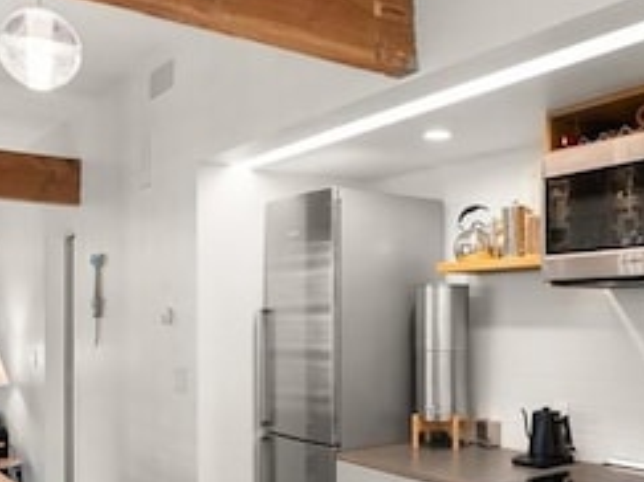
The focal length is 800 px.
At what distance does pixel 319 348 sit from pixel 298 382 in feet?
0.77

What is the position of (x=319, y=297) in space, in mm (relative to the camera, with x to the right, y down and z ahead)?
(3, 241, 3294)

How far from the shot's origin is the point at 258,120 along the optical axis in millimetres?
3191

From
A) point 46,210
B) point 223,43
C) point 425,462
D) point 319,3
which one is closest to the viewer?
point 319,3

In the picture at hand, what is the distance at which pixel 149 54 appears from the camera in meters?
4.15

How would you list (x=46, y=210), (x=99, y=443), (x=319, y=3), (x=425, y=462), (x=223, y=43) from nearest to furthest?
1. (x=319, y=3)
2. (x=425, y=462)
3. (x=223, y=43)
4. (x=99, y=443)
5. (x=46, y=210)

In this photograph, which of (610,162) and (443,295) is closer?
(610,162)

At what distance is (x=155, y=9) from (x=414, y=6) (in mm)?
805

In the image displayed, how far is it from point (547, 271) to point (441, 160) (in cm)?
111

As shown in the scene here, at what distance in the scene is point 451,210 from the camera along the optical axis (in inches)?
138

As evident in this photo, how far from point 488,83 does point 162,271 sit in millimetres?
2091

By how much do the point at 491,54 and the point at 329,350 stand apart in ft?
4.78

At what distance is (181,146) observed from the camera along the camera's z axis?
3833mm

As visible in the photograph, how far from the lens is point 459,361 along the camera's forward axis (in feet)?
10.6

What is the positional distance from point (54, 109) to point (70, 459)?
87.8 inches

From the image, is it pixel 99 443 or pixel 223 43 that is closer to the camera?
pixel 223 43

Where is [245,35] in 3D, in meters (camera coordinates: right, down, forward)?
(-0.19, -0.53, 2.22)

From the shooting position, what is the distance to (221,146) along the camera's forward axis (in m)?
3.45

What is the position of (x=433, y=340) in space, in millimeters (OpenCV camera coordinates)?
(466, 414, 3230)

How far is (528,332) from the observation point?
3.10 meters

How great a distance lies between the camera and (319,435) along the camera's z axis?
128 inches

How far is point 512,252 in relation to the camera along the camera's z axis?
300 cm

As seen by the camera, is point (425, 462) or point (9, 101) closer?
point (425, 462)
